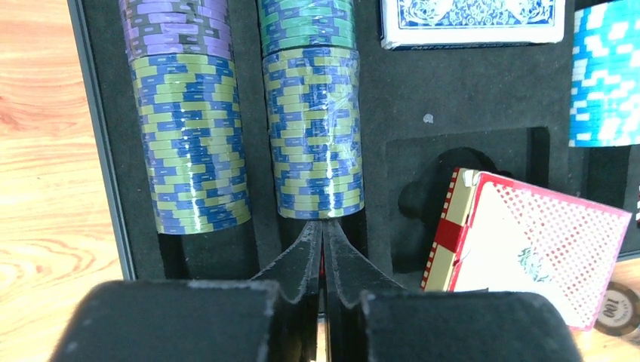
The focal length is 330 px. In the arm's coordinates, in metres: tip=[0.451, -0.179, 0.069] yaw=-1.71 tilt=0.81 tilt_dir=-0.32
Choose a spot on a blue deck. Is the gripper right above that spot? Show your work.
Blue deck: at (471, 18)
Spot straight below the gripper: (322, 221)
Error right in the picture: about 0.065 m
Error up in the picture: about 0.092 m
Picture right, in the arm's axes = (cos(yaw), sin(yaw)) = (cos(-1.71), sin(-1.71)) = (-0.139, -0.990)
Picture up, in the arm's axes = (-sin(yaw), cos(yaw)) = (0.990, -0.139)
Move = error right * picture right + error up * picture up = 0.065 * (-0.139, -0.990) + 0.092 * (0.990, -0.139) = (0.082, -0.077) m
Goal = tip + move = (0.451, -0.179) + (0.082, -0.077) = (0.533, -0.256) m
Distance to move = sqrt(0.082^2 + (-0.077)^2) = 0.112 m
Lined up (within 0.02 m)? 0.112 >= 0.02, so no
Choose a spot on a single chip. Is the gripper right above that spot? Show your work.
Single chip: at (623, 309)
Spot straight below the gripper: (322, 221)
Error right in the picture: about 0.229 m
Error up in the picture: about -0.079 m
Picture right, in the arm's axes = (cos(yaw), sin(yaw)) = (cos(-1.71), sin(-1.71)) = (-0.139, -0.990)
Picture up, in the arm's axes = (-sin(yaw), cos(yaw)) = (0.990, -0.139)
Move = error right * picture right + error up * picture up = 0.229 * (-0.139, -0.990) + (-0.079) * (0.990, -0.139) = (-0.110, -0.216) m
Goal = tip + move = (0.451, -0.179) + (-0.110, -0.216) = (0.341, -0.395) m
Distance to move = sqrt((-0.110)^2 + (-0.216)^2) = 0.242 m
Lined up (within 0.02 m)? 0.242 >= 0.02, so no
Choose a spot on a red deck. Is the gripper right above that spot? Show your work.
Red deck: at (531, 244)
Spot straight below the gripper: (322, 221)
Error right in the picture: about 0.096 m
Error up in the picture: about -0.010 m
Picture right, in the arm's axes = (cos(yaw), sin(yaw)) = (cos(-1.71), sin(-1.71)) = (-0.139, -0.990)
Picture up, in the arm's axes = (-sin(yaw), cos(yaw)) = (0.990, -0.139)
Move = error right * picture right + error up * picture up = 0.096 * (-0.139, -0.990) + (-0.010) * (0.990, -0.139) = (-0.023, -0.094) m
Goal = tip + move = (0.451, -0.179) + (-0.023, -0.094) = (0.428, -0.273) m
Distance to move = sqrt((-0.023)^2 + (-0.094)^2) = 0.097 m
Lined up (within 0.02 m)? 0.097 >= 0.02, so no
